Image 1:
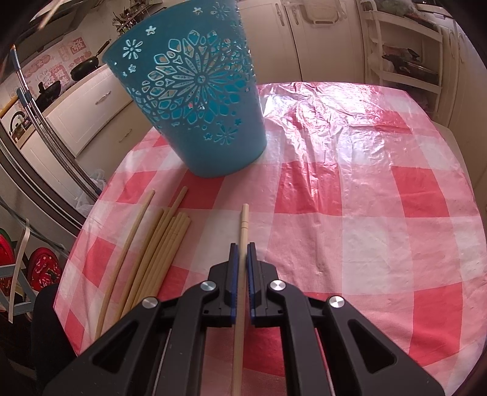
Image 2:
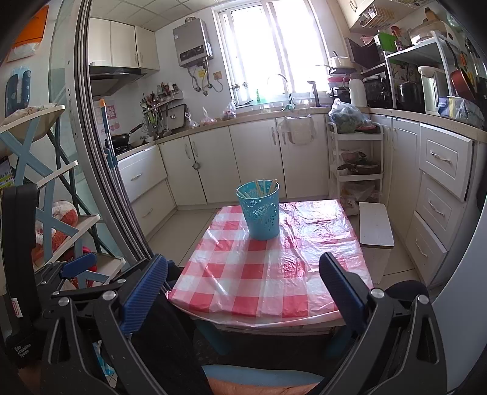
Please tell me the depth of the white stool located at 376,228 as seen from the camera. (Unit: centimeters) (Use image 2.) Looks like 71.2 centimetres.
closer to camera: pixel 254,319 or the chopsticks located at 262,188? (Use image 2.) Should be pixel 254,319.
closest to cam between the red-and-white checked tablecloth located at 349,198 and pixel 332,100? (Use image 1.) The red-and-white checked tablecloth located at 349,198 is nearer.
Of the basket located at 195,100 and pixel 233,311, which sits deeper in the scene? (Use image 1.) Probably the basket located at 195,100.
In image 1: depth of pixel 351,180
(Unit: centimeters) Somewhere near 13.9 centimetres.
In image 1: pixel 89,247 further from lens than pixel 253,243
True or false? True
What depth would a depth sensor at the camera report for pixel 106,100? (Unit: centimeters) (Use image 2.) I'd estimate 140.3 centimetres.
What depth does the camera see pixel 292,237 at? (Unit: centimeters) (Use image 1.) Around 12.8 centimetres.
